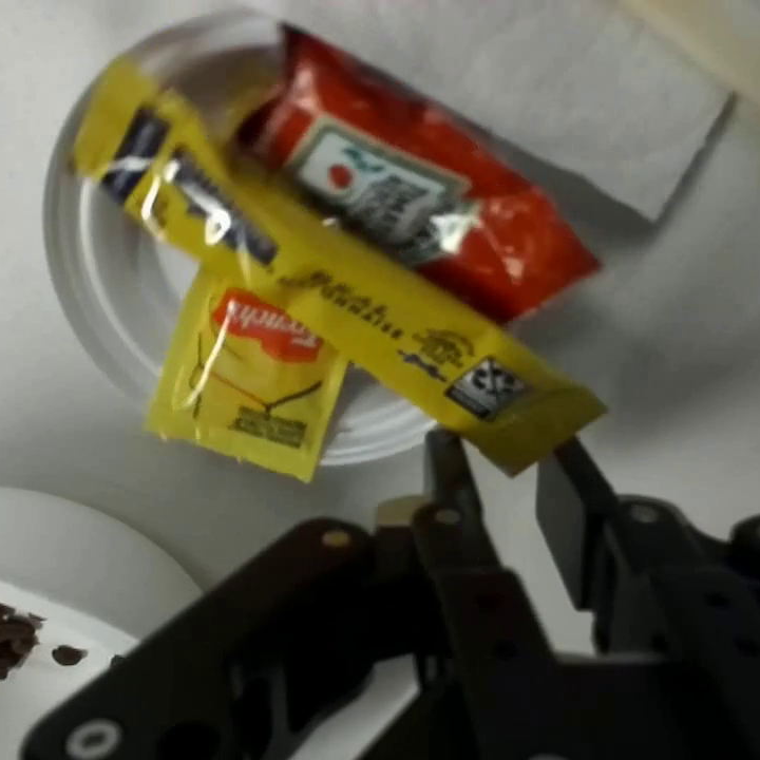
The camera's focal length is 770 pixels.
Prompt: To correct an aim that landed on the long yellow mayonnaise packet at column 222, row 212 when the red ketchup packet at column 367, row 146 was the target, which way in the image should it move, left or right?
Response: right

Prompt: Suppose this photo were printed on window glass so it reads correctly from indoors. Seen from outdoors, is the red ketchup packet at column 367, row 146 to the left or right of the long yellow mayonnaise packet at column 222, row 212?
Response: left

